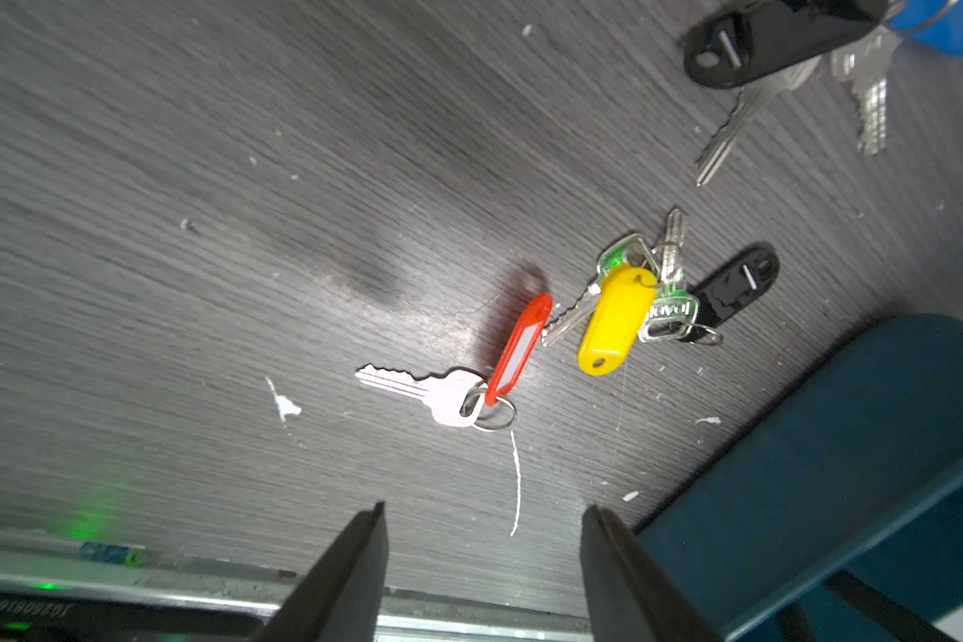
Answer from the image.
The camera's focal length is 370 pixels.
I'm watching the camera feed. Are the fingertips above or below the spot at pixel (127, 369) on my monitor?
In the 2D image, the fingertips are below the spot at pixel (127, 369).
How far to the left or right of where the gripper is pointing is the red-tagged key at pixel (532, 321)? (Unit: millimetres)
It comes to 21 mm right.
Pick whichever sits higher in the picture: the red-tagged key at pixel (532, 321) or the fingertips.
In the picture, the red-tagged key at pixel (532, 321) appears higher than the fingertips.
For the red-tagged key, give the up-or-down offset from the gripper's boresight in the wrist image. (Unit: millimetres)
Approximately 26 mm up.
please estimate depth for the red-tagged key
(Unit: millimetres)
Roughly 138 mm from the viewpoint.
